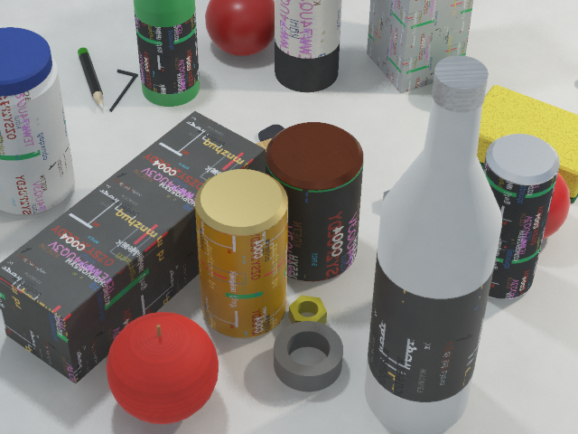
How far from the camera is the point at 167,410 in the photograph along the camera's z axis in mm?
847

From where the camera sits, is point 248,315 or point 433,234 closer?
point 433,234

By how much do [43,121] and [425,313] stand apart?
1.175 feet

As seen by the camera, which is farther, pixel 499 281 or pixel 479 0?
pixel 479 0

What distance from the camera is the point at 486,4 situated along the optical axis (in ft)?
4.07

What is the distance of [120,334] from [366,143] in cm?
33.1

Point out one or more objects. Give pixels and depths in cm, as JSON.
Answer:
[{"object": "bottle", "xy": [434, 265], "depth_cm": 75.3}, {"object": "hex key", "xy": [125, 89], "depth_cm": 114.0}]

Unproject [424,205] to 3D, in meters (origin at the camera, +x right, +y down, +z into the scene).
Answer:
(0.081, -0.007, 0.739)

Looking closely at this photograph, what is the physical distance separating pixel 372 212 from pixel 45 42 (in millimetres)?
301

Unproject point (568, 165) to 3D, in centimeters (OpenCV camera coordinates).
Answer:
(23.2, -4.3, 102.6)

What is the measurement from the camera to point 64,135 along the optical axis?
1003mm

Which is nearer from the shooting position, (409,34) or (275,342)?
(275,342)

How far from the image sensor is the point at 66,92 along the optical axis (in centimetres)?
114.0

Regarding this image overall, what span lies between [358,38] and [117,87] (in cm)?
23.9

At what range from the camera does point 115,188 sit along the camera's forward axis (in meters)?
0.95

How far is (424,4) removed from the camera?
3.542 ft

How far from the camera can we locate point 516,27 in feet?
3.99

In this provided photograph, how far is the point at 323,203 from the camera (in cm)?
91.5
